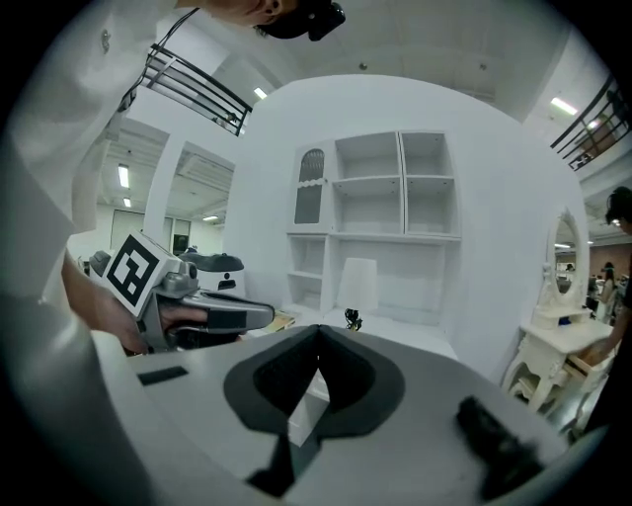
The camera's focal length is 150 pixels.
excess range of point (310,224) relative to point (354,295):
40.4cm
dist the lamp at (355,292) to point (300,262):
67.0cm
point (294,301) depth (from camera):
107.8cm
